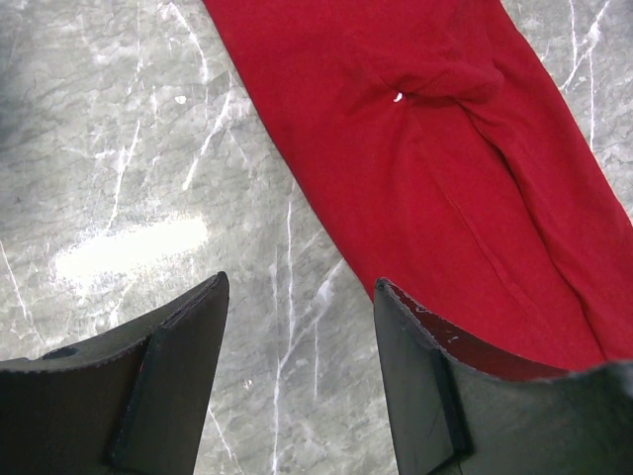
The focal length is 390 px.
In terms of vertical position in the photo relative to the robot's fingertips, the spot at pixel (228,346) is further down.
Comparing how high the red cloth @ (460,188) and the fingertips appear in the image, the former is higher.
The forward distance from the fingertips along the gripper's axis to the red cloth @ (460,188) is 16.4 centimetres.
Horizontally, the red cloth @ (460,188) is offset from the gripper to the right.
